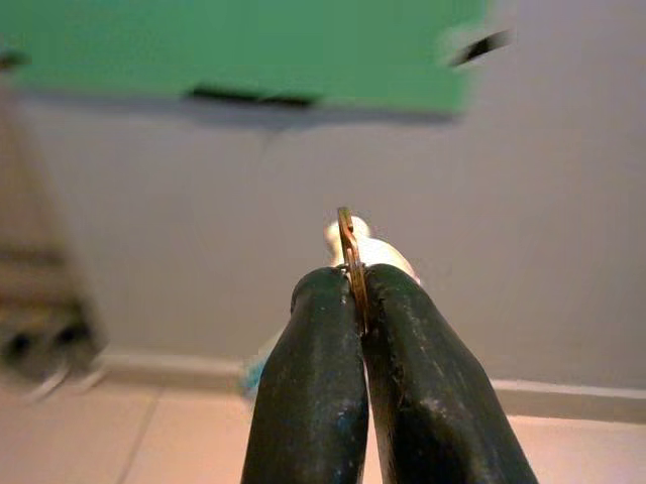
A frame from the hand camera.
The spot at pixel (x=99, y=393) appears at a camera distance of 0.859 meters.
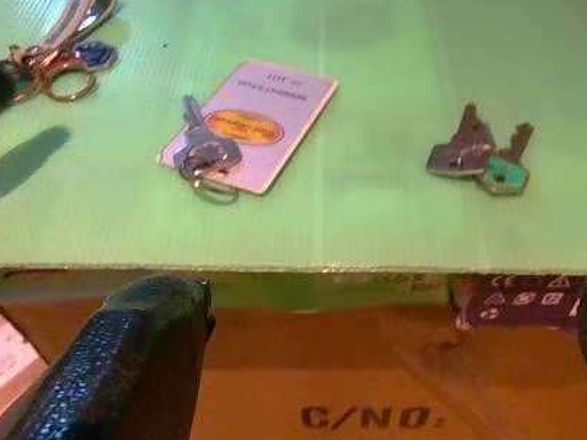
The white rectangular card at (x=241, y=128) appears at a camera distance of 0.247 meters.
